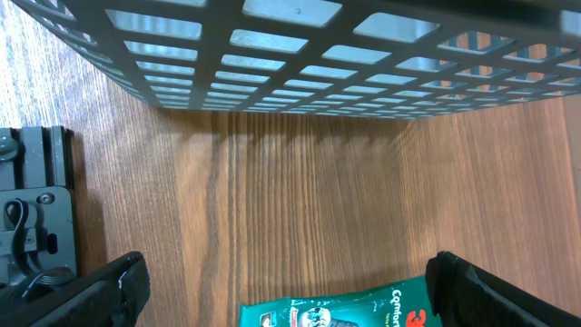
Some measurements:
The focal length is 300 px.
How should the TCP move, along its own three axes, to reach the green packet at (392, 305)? Right by 4.7 in / down by 9.0 in / forward by 6.5 in.
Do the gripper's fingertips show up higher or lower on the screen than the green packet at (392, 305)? Higher.
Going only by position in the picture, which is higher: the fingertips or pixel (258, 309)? The fingertips.
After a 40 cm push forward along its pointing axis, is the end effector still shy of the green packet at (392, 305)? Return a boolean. False
